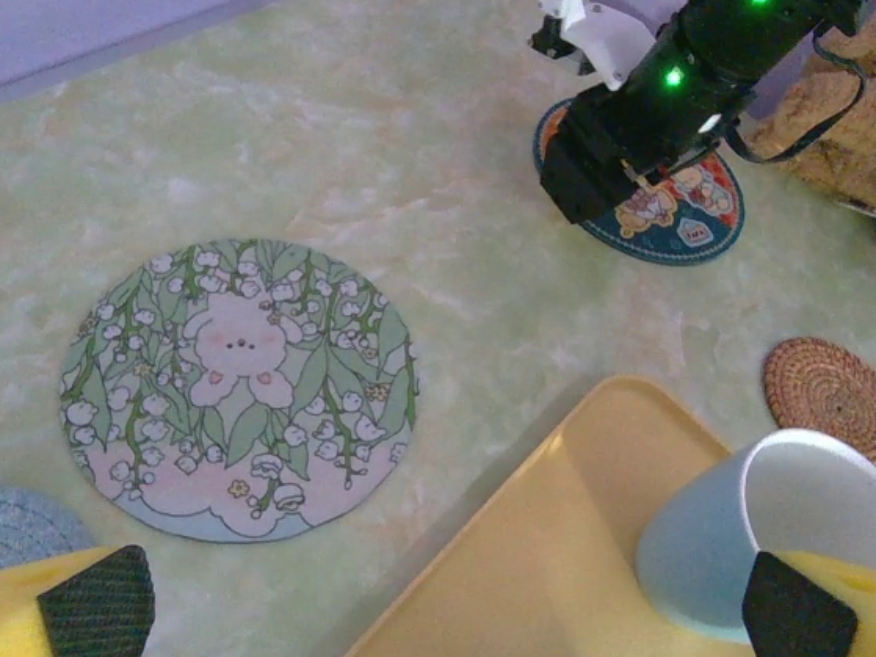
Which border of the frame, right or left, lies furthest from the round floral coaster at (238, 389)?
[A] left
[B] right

[B] right

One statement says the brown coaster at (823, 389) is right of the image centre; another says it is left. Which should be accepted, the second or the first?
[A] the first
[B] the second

[A] the first

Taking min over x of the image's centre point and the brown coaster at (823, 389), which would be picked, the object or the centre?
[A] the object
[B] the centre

[B] the centre

